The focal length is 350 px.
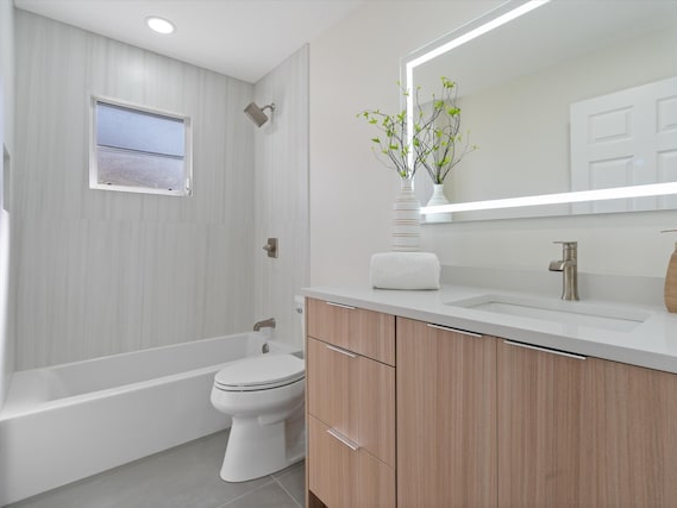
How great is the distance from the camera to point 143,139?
262cm

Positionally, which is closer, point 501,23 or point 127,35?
point 501,23

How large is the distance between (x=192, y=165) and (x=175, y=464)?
6.70 feet

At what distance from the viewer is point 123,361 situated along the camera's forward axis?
242cm

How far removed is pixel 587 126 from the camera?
1135 millimetres

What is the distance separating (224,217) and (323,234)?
110cm

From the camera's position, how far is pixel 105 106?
245cm

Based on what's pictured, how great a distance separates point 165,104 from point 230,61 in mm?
585

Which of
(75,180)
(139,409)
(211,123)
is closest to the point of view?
(139,409)

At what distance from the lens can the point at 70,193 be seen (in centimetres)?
229

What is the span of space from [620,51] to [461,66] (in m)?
0.58

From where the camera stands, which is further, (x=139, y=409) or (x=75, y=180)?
(x=75, y=180)

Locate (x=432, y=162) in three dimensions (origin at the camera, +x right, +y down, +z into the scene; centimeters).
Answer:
(44, -42, 159)

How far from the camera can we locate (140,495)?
1.61 meters

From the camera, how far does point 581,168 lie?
3.77 feet

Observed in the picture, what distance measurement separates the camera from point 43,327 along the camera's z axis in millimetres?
2187

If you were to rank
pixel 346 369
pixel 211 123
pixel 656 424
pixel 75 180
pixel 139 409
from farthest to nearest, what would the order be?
pixel 211 123 > pixel 75 180 > pixel 139 409 > pixel 346 369 > pixel 656 424

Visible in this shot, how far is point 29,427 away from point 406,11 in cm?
264

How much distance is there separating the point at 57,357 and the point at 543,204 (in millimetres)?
2815

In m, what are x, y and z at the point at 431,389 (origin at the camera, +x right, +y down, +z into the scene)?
(0.25, 0.36, 0.92)

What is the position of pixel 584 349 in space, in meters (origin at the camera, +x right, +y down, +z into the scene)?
(0.46, 0.18, 0.63)

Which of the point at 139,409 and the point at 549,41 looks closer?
the point at 549,41

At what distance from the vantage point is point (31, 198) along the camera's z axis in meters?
2.16
